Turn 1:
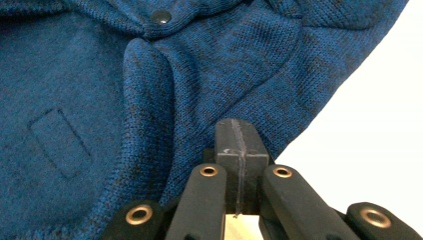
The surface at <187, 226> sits 5 centimetres from the camera.
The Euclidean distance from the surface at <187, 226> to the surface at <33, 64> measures 15 centimetres.
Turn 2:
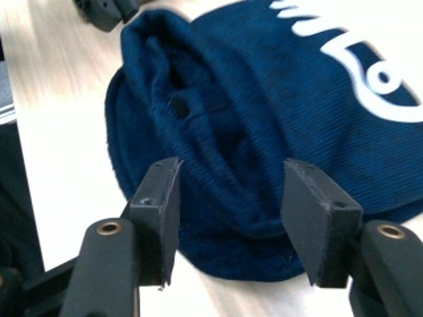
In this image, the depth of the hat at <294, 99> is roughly 16 centimetres.
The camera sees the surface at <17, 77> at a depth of 28 centimetres.
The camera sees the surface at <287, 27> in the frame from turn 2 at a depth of 18 centimetres.
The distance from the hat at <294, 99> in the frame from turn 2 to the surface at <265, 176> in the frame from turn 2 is 5 centimetres.
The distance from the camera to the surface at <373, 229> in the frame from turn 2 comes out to 7 centimetres.
